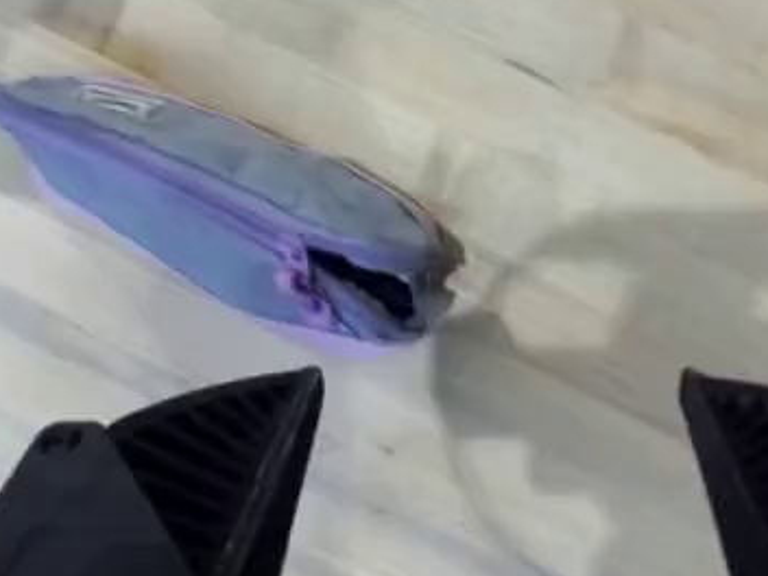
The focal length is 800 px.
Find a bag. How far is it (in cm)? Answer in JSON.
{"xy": [256, 212], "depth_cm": 32.8}
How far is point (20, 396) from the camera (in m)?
0.447
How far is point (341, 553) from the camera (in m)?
0.436
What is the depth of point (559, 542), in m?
0.423
